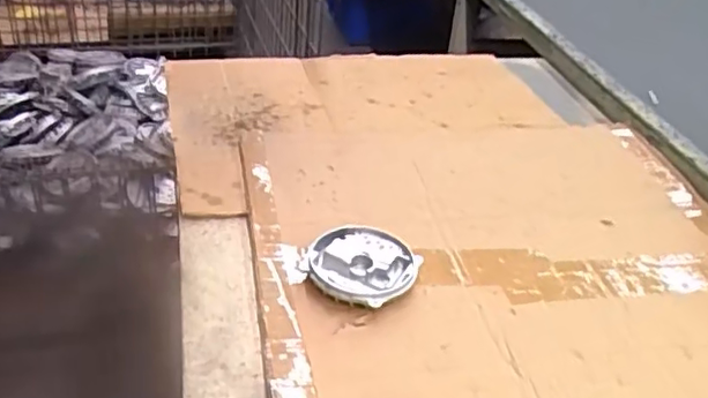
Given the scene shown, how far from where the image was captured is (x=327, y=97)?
41.82 inches

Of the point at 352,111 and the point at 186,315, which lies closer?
the point at 186,315

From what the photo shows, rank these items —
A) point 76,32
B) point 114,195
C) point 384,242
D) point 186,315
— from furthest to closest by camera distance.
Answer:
point 76,32
point 114,195
point 384,242
point 186,315

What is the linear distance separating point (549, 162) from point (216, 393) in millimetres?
571

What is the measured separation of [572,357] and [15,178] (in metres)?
1.101

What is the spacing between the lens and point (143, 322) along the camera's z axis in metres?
1.383

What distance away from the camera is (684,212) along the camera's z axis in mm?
878

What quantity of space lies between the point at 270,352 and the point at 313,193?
0.853 feet

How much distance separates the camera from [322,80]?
1093 mm

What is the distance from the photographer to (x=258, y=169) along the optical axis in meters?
0.844

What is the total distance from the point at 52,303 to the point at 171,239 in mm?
263

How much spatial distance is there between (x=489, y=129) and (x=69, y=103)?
37.64 inches

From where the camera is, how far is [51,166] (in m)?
1.342

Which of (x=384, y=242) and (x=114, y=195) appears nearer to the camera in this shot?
(x=384, y=242)

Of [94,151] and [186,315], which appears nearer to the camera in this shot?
[186,315]

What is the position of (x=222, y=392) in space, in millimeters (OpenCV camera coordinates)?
(-112, 164, 589)

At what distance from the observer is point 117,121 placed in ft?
4.984

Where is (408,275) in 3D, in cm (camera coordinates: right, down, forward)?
(5.4, 7.6, 69.9)

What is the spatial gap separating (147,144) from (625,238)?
1015 millimetres

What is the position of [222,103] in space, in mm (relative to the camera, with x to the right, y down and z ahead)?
(-194, -141, 1024)

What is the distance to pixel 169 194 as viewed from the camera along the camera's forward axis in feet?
4.529

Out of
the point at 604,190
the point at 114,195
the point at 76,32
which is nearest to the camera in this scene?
the point at 604,190

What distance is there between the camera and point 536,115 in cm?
105.7
